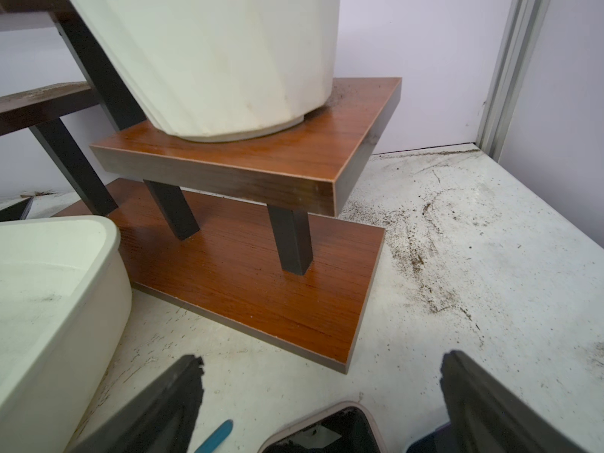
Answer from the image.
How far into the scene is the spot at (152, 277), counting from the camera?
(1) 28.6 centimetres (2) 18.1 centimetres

1

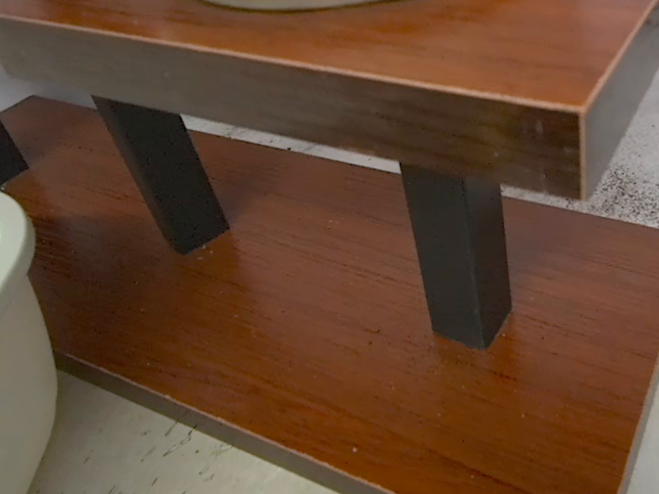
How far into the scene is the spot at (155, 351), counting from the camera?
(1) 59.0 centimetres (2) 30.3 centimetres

2

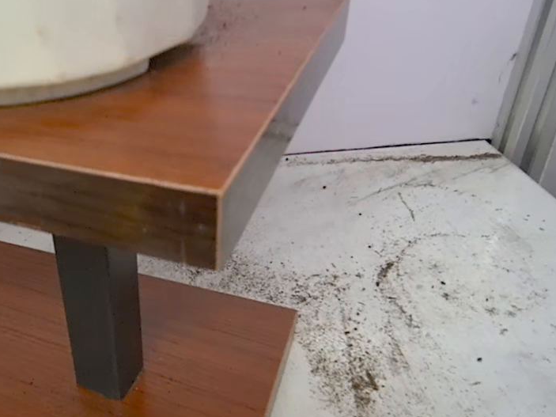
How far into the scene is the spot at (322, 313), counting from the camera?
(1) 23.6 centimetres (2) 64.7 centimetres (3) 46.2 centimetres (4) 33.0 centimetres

4

